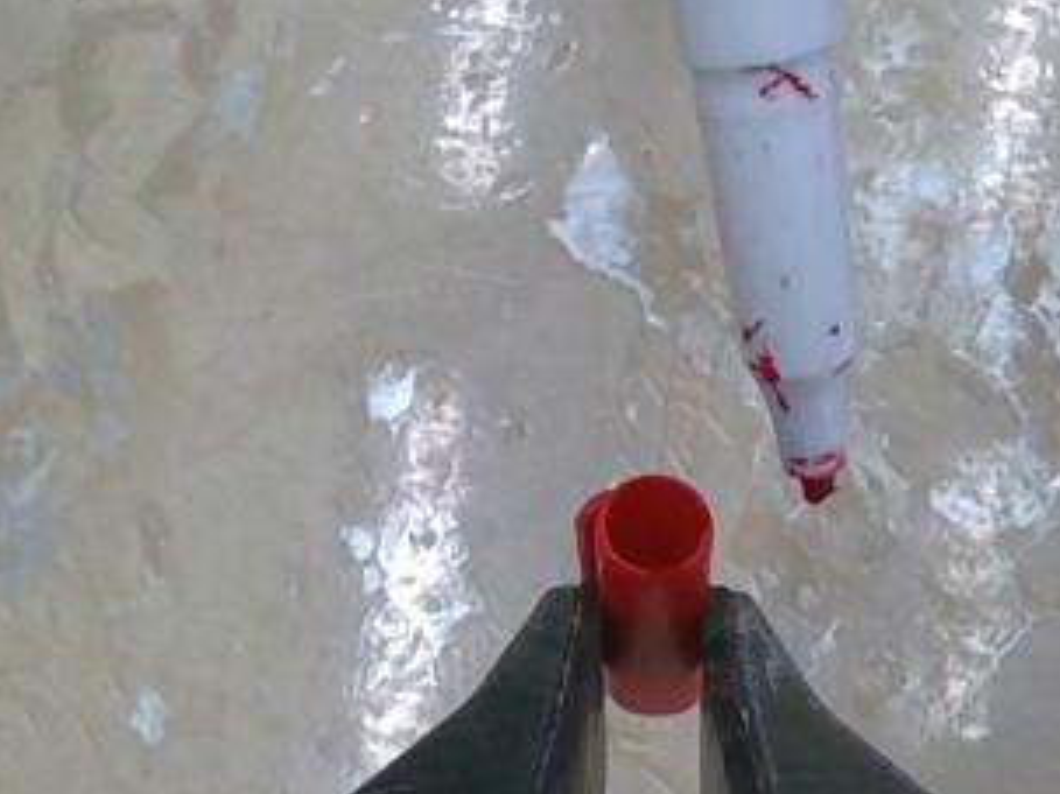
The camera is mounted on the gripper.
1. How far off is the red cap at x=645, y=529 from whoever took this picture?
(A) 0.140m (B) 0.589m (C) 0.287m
A
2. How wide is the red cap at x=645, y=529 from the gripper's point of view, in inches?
0.4in
